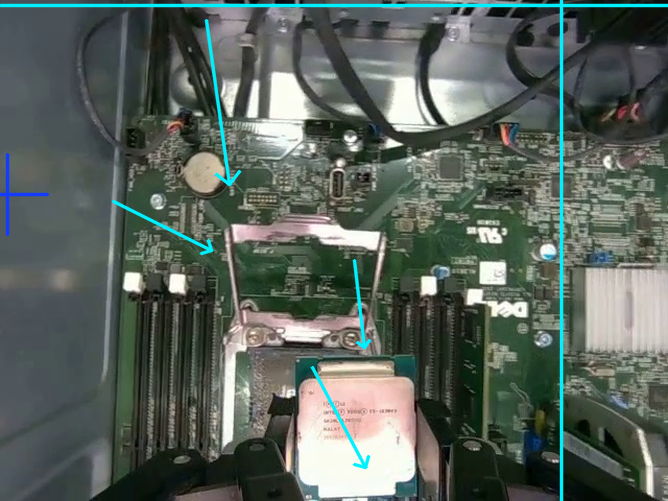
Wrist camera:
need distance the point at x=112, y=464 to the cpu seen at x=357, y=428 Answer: 5.3 inches.
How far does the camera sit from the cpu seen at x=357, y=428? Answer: 5.9 inches.
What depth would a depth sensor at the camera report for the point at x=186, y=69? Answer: 8.8 inches.
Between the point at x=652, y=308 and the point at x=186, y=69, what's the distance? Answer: 10.6 inches.
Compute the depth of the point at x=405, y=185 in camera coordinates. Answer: 8.3 inches.
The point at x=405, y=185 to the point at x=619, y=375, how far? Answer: 5.8 inches.
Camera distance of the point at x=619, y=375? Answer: 8.2 inches.
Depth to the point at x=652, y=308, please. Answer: 7.9 inches.
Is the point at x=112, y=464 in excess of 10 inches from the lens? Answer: No.
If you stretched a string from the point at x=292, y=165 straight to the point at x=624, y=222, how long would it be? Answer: 6.8 inches.
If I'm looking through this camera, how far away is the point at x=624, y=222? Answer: 8.4 inches.
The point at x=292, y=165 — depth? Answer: 8.2 inches.
